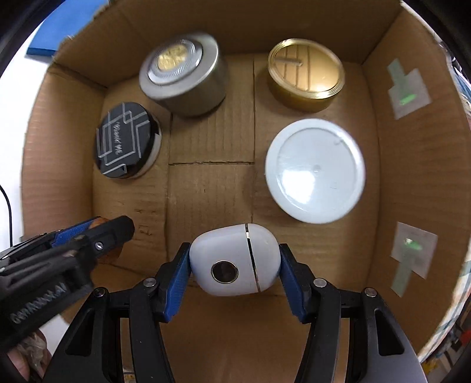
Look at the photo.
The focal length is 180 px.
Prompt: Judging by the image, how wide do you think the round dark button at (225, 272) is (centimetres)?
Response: 1.5 centimetres

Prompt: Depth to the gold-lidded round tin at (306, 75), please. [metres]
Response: 0.101 metres

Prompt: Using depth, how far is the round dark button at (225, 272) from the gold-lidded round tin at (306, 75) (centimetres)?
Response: 14.4 centimetres

